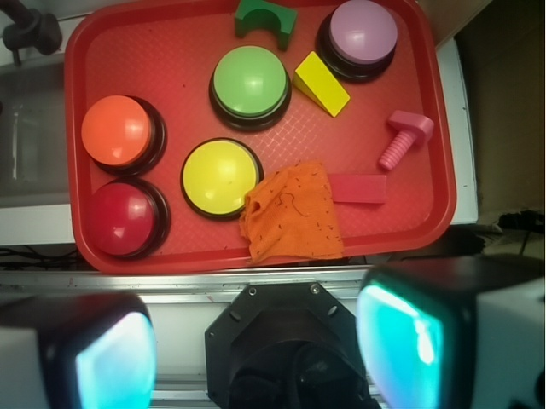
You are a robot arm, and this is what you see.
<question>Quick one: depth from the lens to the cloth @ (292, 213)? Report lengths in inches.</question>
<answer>10.6 in.</answer>
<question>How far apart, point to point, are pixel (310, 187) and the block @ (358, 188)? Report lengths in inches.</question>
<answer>1.9 in.</answer>
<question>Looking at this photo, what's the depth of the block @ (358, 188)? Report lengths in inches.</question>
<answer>11.4 in.</answer>
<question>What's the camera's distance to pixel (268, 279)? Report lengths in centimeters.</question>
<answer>28.0 cm.</answer>
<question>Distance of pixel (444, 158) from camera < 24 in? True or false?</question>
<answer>True.</answer>
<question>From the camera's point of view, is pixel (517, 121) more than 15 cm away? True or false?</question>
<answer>True.</answer>
